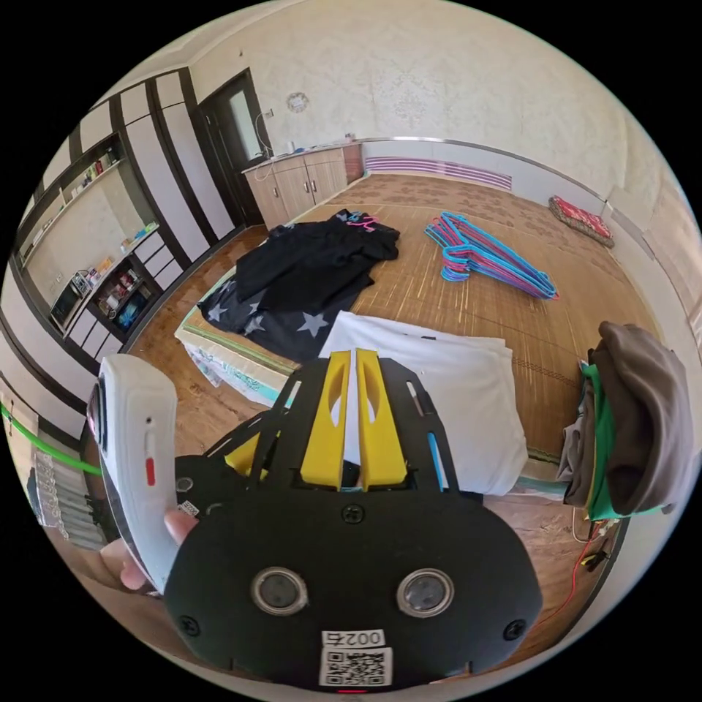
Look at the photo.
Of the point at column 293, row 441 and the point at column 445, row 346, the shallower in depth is the point at column 293, row 441.
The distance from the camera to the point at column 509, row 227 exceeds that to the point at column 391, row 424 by 60.8 cm.
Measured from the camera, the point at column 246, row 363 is 42.9 cm away.
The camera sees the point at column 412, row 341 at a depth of 38.2 cm.
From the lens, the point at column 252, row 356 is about 43.6 cm away.
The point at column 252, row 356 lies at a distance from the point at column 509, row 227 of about 116.0 cm.
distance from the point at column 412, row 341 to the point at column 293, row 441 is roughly 34.6 cm
